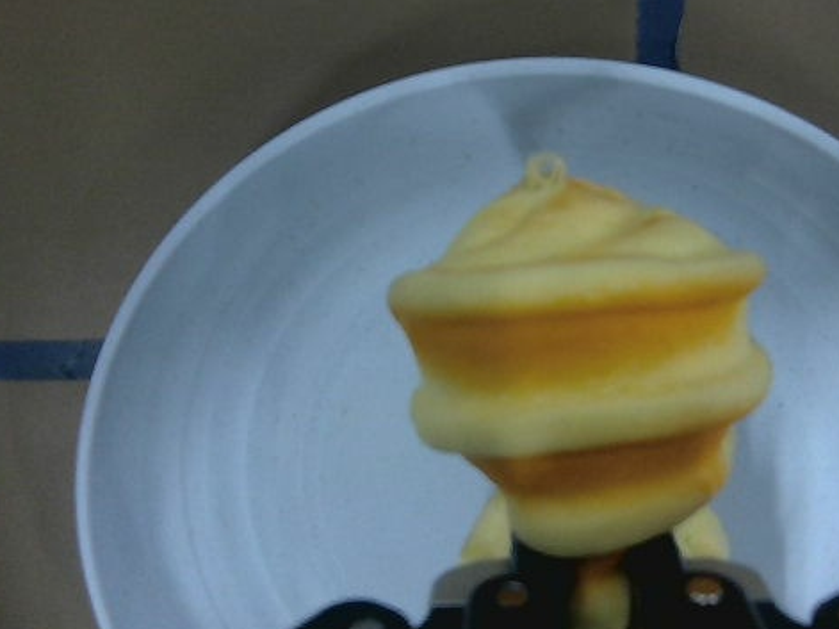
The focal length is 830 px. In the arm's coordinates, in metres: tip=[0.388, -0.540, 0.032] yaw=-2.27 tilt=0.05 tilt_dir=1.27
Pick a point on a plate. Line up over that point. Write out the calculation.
Plate: at (259, 485)
Where the gripper would land: (583, 528)
Gap right in the picture ≈ -0.074 m
Gap up in the picture ≈ -0.002 m
Picture right, in the arm's axes = (cos(yaw), sin(yaw)) = (cos(-2.27), sin(-2.27)) = (-0.644, -0.765)
Picture up, in the arm's axes = (-sin(yaw), cos(yaw)) = (0.765, -0.644)
Move = gap right × picture right + gap up × picture up = -0.074 × (-0.644, -0.765) + (-0.002) × (0.765, -0.644) = (0.046, 0.058) m
New position = tip + move = (0.388, -0.540) + (0.046, 0.058) = (0.434, -0.482) m
Length of the move = √(0.046² + 0.058²) = 0.074 m
Lined up before moving (within 0.02 m)? 0.074 ≥ 0.02, so no
